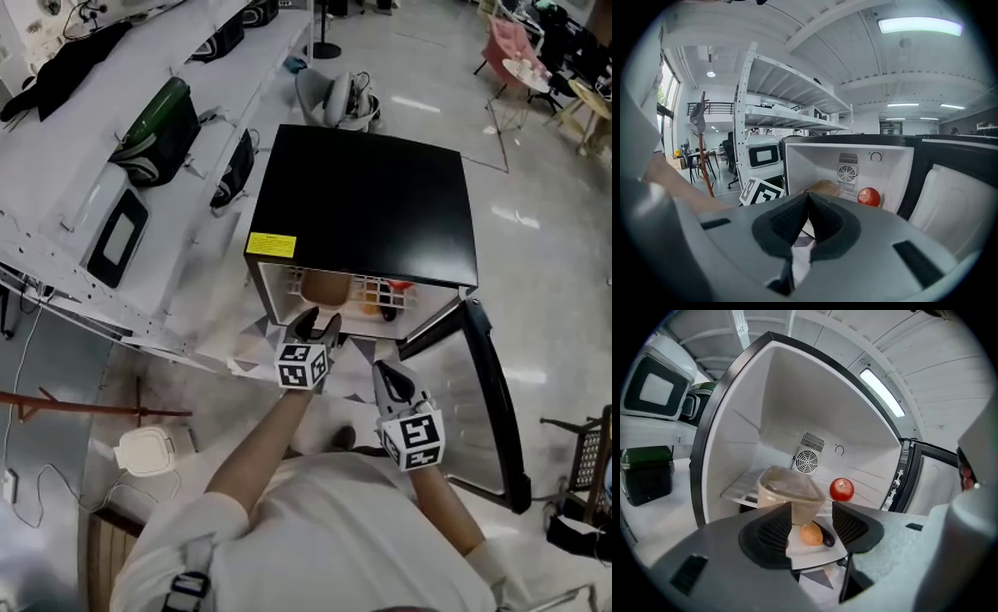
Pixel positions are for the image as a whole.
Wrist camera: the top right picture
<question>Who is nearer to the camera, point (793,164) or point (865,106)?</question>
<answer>point (793,164)</answer>
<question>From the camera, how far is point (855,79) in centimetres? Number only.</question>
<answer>195.0</answer>
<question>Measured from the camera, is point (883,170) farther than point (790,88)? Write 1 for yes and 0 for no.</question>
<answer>0</answer>
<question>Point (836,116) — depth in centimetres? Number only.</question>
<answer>215.4</answer>
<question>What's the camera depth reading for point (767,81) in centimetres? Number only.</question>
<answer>74.8</answer>
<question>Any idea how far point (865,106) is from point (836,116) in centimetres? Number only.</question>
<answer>280.1</answer>
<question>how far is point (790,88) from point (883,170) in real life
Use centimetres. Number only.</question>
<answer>115.1</answer>
